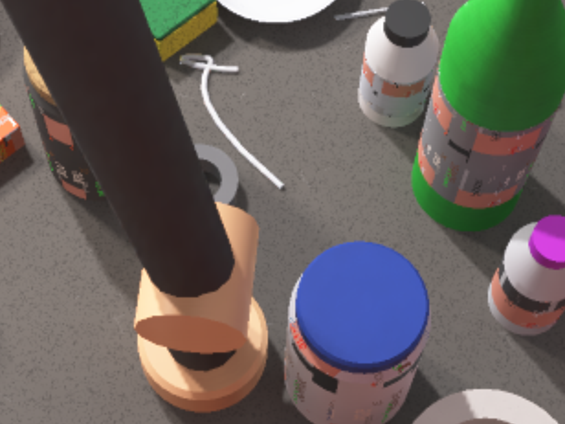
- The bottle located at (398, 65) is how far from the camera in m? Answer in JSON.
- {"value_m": 0.896}
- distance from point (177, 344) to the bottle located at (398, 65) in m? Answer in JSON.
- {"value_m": 0.250}
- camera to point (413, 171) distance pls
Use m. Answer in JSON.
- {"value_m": 0.940}
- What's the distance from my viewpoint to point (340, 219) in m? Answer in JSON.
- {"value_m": 0.939}
